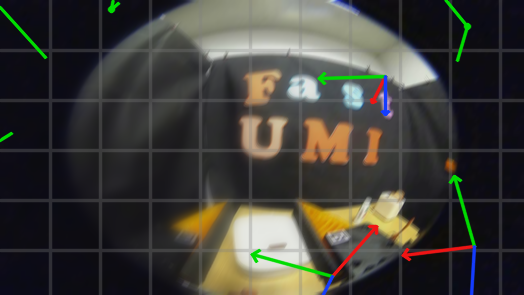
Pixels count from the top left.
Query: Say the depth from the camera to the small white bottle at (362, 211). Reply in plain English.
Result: The distance between the lens and the small white bottle at (362, 211) is 490 mm.
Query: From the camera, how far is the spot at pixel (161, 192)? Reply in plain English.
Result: In this image, the depth of the spot at pixel (161, 192) is roughly 489 mm.
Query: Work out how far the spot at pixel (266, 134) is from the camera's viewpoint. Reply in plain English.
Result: The estimated depth of the spot at pixel (266, 134) from the camera is 893 mm.
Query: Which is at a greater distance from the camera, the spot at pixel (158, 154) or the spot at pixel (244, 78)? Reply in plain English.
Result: Between the spot at pixel (158, 154) and the spot at pixel (244, 78), the more distant from the lens is the spot at pixel (244, 78).
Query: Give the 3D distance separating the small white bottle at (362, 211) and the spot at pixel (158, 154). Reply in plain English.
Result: Between the small white bottle at (362, 211) and the spot at pixel (158, 154), the distance is 1126 mm.
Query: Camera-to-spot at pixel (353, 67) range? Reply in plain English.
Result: The z-distance from the camera to the spot at pixel (353, 67) is 718 mm.
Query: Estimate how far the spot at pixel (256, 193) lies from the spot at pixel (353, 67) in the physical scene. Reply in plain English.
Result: The actual distance between the spot at pixel (353, 67) and the spot at pixel (256, 193) is close to 1499 mm.
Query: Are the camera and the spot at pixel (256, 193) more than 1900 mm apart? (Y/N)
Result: N
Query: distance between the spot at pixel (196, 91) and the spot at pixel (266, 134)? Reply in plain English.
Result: As the crow flies, the spot at pixel (196, 91) to the spot at pixel (266, 134) is 638 mm.
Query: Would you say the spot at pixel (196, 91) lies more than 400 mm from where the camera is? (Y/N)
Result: Y
